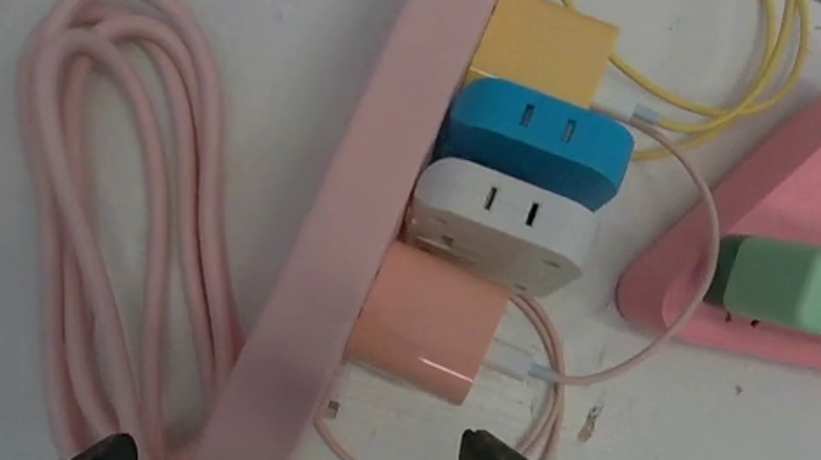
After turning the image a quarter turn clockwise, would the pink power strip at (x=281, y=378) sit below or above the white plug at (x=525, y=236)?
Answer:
Above.
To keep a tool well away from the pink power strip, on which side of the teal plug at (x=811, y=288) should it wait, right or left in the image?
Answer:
Right.
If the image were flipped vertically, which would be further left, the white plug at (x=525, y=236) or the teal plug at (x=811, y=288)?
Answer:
The white plug.
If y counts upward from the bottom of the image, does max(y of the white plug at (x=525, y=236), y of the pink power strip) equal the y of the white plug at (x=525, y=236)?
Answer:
Yes.
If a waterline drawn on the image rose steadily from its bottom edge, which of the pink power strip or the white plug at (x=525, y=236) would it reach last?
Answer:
The white plug.
